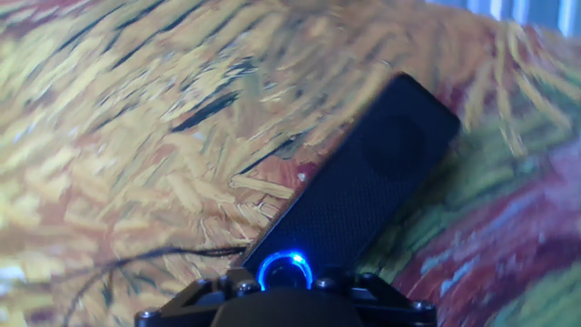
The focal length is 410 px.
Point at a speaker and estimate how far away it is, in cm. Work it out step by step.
Pixel: (318, 237)
Opposite edges: (320, 169), (385, 224)
Apparent size = √((385 - 320)² + (224 - 169)²) = 85 px
True size ≈ 5.7 cm
Distance = focal length · true size / apparent size = 410 · 5.7 / 85 = 27.5 cm
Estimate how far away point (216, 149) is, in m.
0.329
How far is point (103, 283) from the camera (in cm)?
32.2
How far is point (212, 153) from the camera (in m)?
0.329
